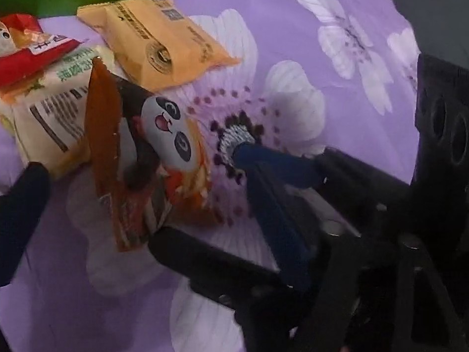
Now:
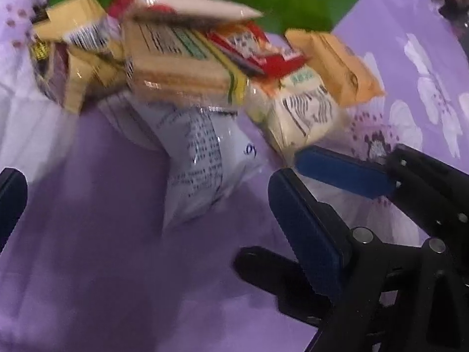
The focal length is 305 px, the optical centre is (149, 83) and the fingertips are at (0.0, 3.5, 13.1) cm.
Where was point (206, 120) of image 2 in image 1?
out of view
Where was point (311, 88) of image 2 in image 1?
[85, 81]
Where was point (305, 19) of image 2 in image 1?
out of view
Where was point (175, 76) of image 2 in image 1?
out of view
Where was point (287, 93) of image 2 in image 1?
[39, 97]
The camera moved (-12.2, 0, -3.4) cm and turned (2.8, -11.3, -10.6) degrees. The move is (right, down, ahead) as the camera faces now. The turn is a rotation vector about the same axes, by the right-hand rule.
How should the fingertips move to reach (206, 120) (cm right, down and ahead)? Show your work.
In image 1: out of view, so can't triangulate
Estimated depth ≈ 13.4 cm
Right of the camera = (x − centre x) × depth / focal length = (206 − 149) × 13.4 / 305 = 2.5 cm
Down from the camera = (y − centre y) × depth / focal length = (120 − 83) × 13.4 / 305 = 1.6 cm
Offset = (right, down, depth) − fingertips = (2.5, 1.6, 13.4) − (0.0, 3.5, 13.1) = (2.5, -1.9, 0.3) cm
Between the fingers? maybe
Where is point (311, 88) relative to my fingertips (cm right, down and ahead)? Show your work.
In image 1: (85, 81)
Lens distortion: too large to triangulate
Estimated depth ≈ 20.7 cm
Right of the camera ≈ 12.2 cm
Down from the camera ≈ 0.4 cm
Offset = (right, down, depth) − fingertips = (12.2, 0.4, 20.7) − (0.0, 3.5, 13.1) = (12.2, -3.1, 7.6) cm
Between the fingers? no
